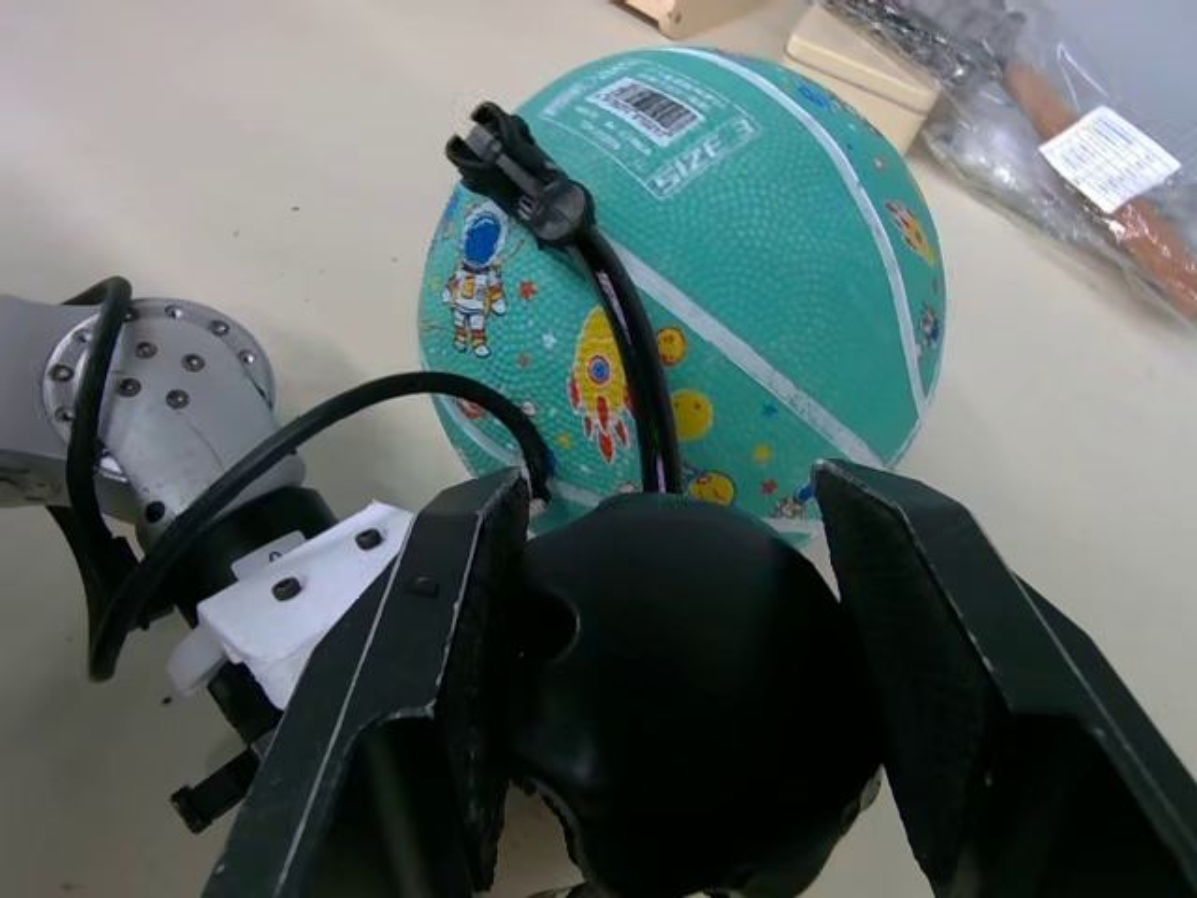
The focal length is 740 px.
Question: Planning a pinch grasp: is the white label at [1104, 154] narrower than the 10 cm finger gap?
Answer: yes

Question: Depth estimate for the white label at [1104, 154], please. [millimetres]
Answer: 451

